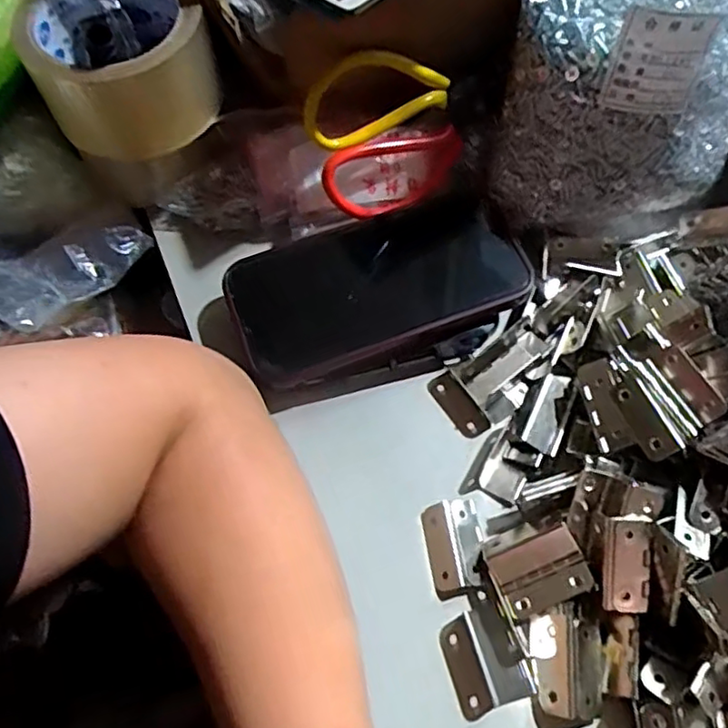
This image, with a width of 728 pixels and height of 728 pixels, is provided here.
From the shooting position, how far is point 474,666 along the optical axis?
30.1cm

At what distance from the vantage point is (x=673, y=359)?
1.045 ft

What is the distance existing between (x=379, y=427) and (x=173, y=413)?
121mm

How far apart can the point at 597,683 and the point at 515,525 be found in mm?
76

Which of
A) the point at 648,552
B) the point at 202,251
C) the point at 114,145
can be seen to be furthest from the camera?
the point at 202,251

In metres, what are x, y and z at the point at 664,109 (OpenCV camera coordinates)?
(0.148, -0.126, 0.321)

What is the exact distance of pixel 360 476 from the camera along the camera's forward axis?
33.9 centimetres

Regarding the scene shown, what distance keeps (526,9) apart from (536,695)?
0.33m

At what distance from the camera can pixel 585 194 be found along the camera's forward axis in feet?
1.19

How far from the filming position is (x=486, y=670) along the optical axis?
30.0 centimetres

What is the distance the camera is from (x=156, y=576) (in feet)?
0.86

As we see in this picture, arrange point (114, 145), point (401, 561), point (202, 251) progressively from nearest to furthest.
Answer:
point (401, 561)
point (114, 145)
point (202, 251)

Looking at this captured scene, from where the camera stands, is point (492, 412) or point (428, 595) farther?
point (492, 412)

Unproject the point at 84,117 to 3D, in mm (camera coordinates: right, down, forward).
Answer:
(-144, -128, 336)

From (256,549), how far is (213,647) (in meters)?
0.04

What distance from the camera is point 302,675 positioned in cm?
25.6

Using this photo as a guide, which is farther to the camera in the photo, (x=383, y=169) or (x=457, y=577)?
(x=383, y=169)

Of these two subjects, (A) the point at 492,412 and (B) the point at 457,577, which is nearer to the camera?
(B) the point at 457,577

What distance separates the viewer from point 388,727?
0.29 m

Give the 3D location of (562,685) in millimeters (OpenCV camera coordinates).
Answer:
(88, 142, 289)

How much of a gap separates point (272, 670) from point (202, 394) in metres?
0.11

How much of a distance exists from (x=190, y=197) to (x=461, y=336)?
0.19 m

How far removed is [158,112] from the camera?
0.34 m
